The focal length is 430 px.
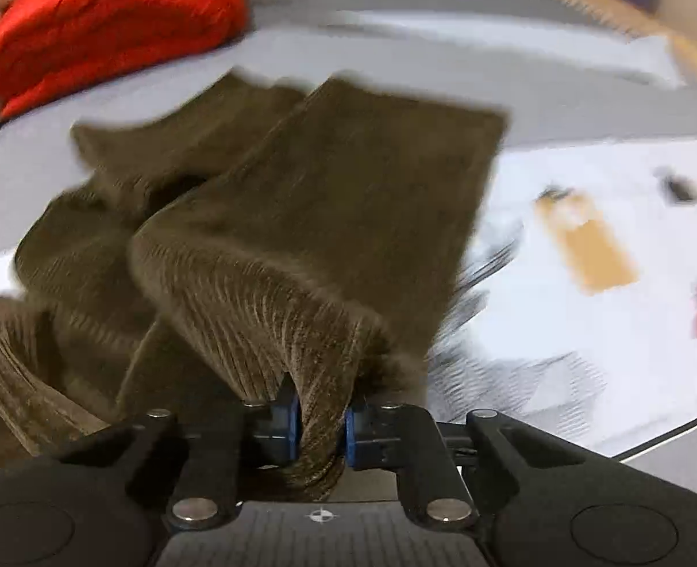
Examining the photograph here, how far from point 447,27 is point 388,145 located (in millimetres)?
423

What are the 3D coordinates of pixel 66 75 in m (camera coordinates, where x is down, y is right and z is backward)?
(-0.419, -0.555, -0.646)

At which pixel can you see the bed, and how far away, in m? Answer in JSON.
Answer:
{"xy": [442, 53], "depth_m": 0.581}

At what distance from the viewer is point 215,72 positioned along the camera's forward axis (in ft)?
2.033

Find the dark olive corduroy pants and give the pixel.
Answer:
(270, 220)

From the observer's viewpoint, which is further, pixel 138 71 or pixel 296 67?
pixel 138 71

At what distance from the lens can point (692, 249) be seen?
30.7 centimetres

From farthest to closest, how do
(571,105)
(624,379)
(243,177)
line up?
(571,105) > (243,177) > (624,379)

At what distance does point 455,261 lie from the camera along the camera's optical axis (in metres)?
0.321

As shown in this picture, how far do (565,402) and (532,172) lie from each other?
0.237 metres

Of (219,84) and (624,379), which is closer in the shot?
(624,379)

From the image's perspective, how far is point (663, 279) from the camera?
0.961ft

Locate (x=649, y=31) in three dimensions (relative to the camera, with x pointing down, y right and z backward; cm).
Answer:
(-50.6, 61.9, -59.6)

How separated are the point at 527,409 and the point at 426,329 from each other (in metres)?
0.087

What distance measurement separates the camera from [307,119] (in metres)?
0.435

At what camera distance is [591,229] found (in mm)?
335

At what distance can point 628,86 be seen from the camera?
50.2 centimetres

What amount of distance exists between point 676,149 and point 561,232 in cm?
26.9

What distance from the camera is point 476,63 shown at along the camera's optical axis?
0.551 meters
